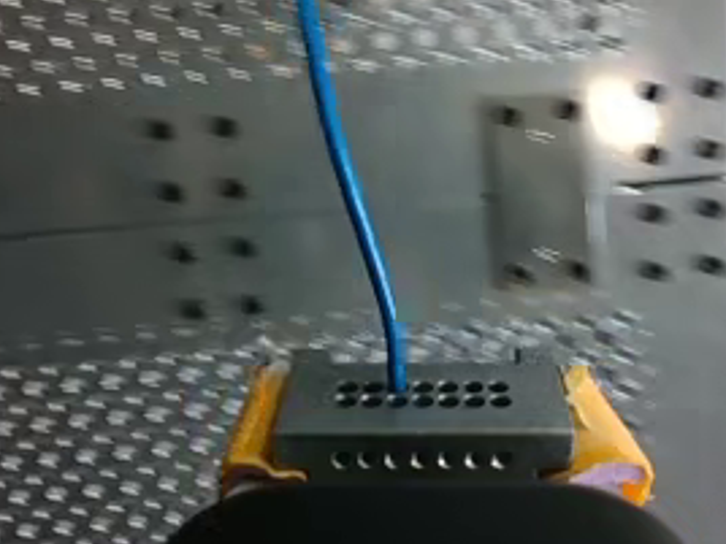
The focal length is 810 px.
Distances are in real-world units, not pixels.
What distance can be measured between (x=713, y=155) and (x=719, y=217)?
0.03 metres

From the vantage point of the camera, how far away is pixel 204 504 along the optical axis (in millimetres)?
451

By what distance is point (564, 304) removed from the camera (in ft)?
1.39

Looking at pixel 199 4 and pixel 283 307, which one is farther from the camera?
pixel 283 307

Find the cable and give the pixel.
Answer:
(339, 163)

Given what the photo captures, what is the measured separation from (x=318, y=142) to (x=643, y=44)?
16.7cm

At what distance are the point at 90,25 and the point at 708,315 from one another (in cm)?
34.2

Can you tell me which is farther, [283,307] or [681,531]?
[681,531]

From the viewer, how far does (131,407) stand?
43.8 cm

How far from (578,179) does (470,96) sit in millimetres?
69

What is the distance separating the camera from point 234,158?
40.8 centimetres

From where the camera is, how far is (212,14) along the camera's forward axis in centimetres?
39.3

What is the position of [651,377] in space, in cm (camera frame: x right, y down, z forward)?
(15.6, 5.7, 43.4)

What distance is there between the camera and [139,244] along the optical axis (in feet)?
1.37

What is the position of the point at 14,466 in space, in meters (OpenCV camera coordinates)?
(-0.185, 0.104, 0.446)

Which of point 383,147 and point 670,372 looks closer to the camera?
point 383,147

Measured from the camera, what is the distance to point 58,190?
412 millimetres

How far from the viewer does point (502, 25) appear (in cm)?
39.3
